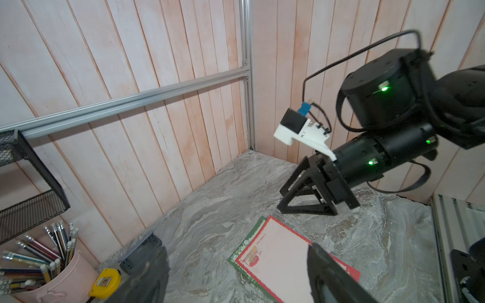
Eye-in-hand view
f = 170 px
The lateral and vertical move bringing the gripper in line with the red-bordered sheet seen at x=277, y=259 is 0.102m right and 0.334m down.
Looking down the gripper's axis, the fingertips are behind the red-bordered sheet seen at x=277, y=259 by 0.215m.
